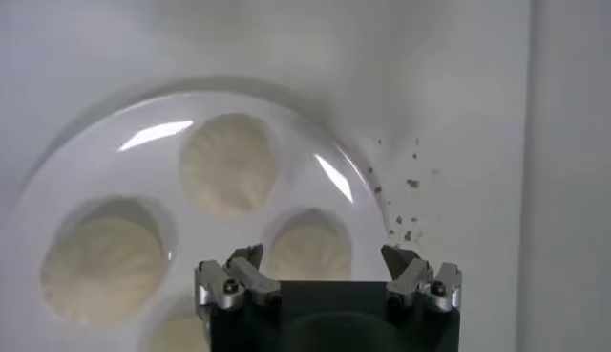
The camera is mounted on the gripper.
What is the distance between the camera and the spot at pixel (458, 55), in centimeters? About 35.6 cm
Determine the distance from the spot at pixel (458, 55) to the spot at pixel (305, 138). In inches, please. About 8.4 in
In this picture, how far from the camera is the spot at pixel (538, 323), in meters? About 0.372 m
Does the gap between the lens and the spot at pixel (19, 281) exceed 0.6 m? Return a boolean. False
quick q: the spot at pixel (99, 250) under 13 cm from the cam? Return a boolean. False
